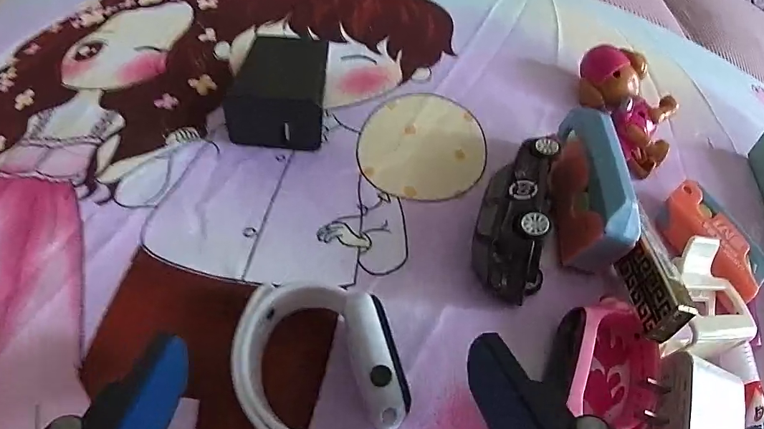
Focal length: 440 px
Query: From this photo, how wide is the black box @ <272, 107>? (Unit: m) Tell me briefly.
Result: 0.039 m, roughly.
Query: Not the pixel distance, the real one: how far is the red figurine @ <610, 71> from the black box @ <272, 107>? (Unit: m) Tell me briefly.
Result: About 0.186 m, straight-line.
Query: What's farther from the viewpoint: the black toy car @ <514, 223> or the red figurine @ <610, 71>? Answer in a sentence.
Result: My answer is the red figurine.
